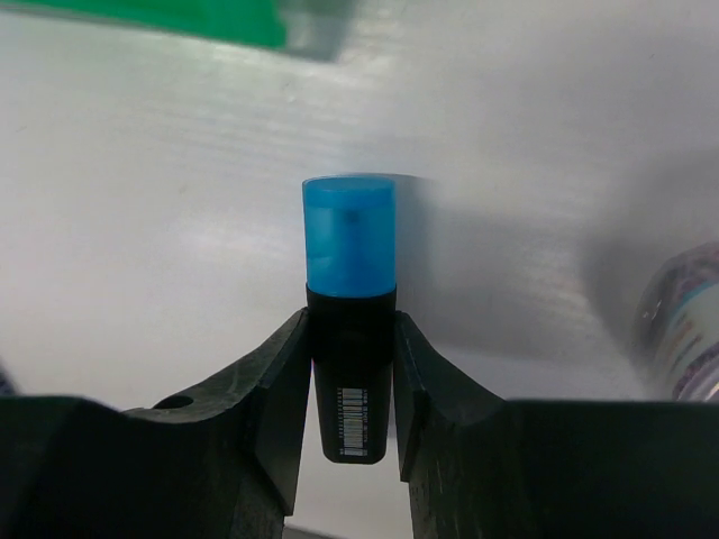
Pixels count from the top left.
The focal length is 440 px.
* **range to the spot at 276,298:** 0.16 m
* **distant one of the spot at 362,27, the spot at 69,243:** the spot at 69,243
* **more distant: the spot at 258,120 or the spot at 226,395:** the spot at 258,120
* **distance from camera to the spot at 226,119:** 0.14 m
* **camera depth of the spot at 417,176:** 0.14 m
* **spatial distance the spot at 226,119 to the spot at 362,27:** 0.05 m
